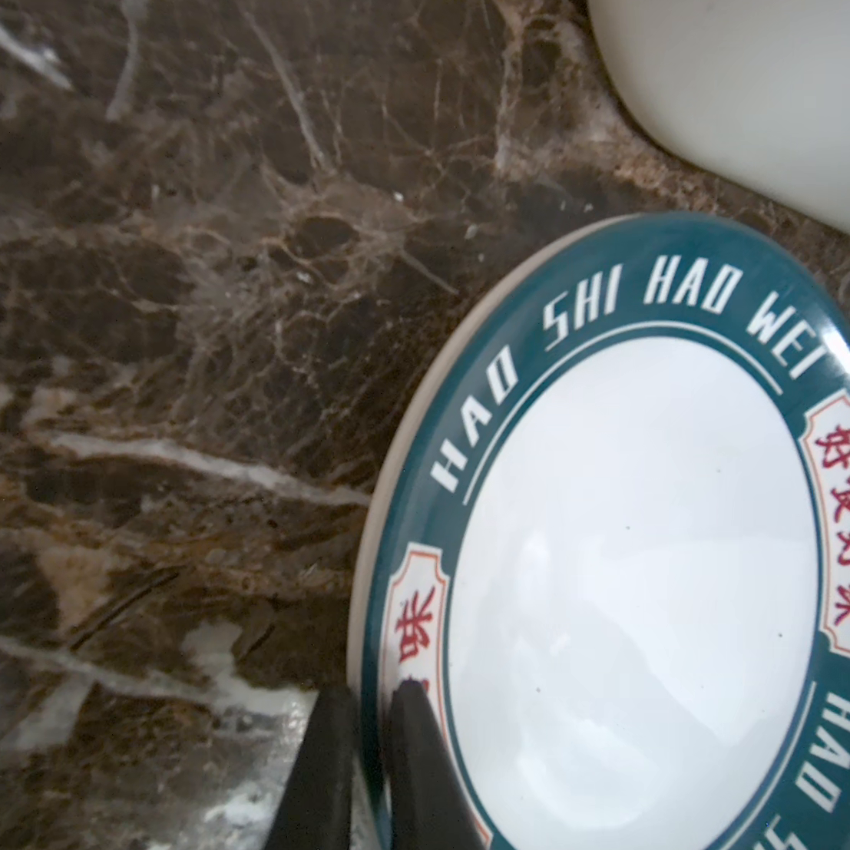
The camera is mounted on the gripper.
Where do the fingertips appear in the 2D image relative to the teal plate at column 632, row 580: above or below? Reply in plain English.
In the 2D image, the fingertips are below the teal plate at column 632, row 580.
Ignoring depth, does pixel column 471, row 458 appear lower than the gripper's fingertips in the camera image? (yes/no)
No.
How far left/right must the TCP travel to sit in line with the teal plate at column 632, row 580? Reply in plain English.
Measured sideways from the fingers, the position of the teal plate is 7.0 cm to the right.
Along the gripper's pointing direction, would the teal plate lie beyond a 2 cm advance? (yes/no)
Yes.
